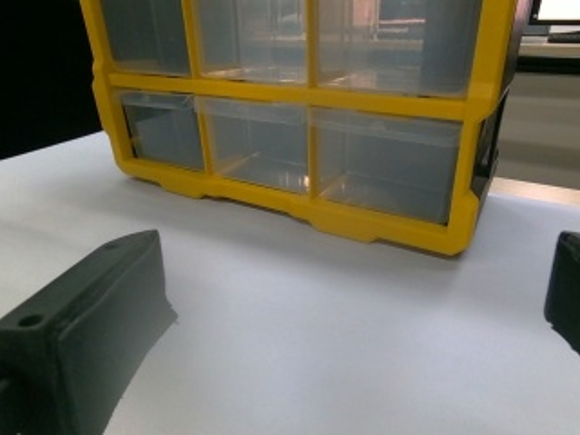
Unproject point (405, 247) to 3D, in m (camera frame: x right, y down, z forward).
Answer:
(0.093, 0.024, 0.311)

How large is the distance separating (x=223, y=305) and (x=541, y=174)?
3.282 ft

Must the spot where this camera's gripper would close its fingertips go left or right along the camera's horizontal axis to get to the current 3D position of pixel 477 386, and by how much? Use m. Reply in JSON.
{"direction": "right", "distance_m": 0.079}

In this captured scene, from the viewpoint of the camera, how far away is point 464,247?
282 mm

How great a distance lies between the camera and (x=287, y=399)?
197mm

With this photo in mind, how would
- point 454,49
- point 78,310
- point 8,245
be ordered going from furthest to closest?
1. point 8,245
2. point 454,49
3. point 78,310

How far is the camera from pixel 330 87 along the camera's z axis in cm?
29.7

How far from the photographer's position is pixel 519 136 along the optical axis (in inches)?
38.20

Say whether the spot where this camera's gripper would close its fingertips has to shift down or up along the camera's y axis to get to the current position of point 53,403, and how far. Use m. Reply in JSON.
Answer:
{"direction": "down", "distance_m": 0.021}

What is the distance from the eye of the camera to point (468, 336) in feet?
0.74

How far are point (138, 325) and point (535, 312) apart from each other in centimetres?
24.5

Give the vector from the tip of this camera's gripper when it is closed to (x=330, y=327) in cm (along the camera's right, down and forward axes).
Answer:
(0.8, 6.1, 12.8)

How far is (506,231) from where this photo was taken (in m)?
0.32

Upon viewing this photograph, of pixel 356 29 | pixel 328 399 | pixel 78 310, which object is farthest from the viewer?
pixel 356 29

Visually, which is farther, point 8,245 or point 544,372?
point 8,245

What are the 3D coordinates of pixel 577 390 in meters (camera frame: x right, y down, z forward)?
(0.144, 0.087, 0.186)

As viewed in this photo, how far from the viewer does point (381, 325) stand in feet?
0.78

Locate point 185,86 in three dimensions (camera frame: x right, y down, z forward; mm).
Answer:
(-95, -120, 368)

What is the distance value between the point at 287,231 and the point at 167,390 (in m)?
0.17

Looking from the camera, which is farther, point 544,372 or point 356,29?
point 356,29

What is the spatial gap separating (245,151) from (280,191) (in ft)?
0.17

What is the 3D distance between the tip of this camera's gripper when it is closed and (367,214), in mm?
213

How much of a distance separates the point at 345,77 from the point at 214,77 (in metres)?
0.13

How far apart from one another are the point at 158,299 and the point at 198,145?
331mm

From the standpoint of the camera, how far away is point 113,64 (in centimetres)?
42.2

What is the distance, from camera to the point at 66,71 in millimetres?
1105

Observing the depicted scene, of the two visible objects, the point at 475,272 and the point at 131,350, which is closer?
the point at 131,350
